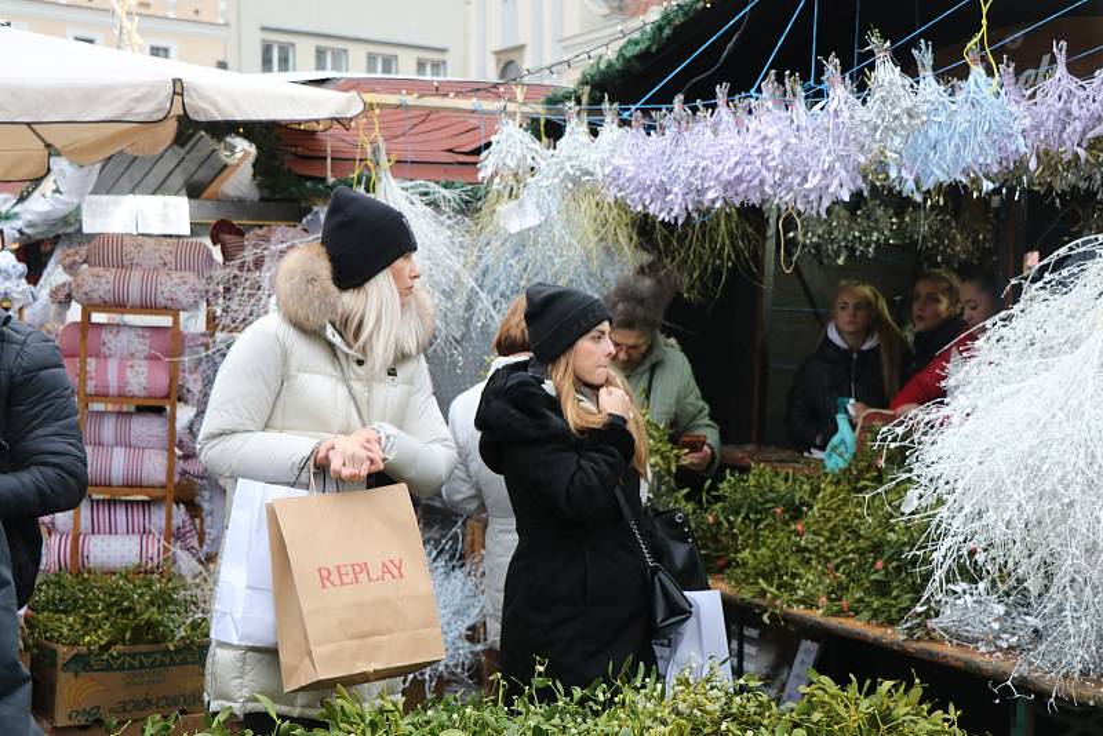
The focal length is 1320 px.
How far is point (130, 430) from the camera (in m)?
5.246
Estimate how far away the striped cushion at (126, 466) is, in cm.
517.6
